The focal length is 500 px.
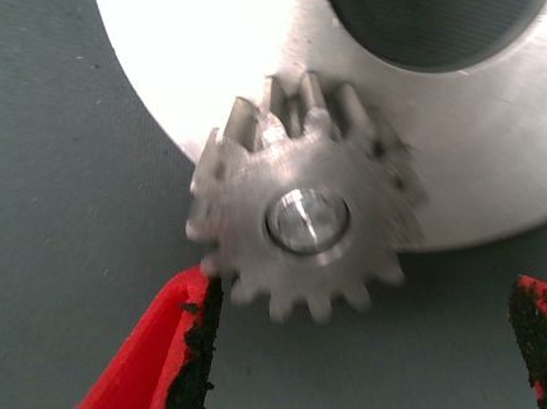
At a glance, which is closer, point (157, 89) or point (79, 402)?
point (157, 89)

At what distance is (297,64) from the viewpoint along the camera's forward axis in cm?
10.2

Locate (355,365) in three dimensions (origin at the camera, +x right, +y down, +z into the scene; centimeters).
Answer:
(2.5, 4.8, 15.0)

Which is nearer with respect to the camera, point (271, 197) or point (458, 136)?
point (271, 197)

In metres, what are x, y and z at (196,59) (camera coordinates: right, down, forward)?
(-0.016, -0.030, 0.102)

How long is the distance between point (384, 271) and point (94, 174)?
0.073 meters

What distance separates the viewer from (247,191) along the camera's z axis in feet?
0.271

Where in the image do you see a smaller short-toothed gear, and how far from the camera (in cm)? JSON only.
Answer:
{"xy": [305, 215], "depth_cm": 8.5}

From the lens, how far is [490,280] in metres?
0.134

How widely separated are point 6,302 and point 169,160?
0.062 meters

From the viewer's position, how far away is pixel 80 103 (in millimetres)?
114

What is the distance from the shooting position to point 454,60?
0.346ft

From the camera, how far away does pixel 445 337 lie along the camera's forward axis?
14.4cm

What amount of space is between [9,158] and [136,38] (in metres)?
0.045

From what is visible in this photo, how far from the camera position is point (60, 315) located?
0.140 metres

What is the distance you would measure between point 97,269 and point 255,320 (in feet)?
0.144

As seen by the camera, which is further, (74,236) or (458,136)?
(74,236)

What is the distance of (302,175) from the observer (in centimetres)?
8.1
